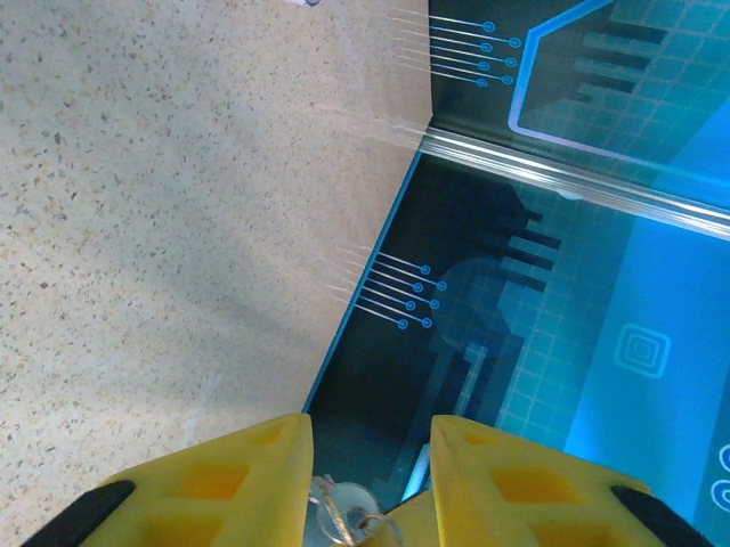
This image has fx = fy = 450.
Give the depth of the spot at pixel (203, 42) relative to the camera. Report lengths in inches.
10.4 in

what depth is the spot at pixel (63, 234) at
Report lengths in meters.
0.224 m

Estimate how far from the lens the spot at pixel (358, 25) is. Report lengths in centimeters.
44.1 cm

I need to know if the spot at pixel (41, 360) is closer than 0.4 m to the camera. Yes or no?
Yes

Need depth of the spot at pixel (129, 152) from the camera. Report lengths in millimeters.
244 mm

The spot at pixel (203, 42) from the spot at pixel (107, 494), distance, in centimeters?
27.2 cm

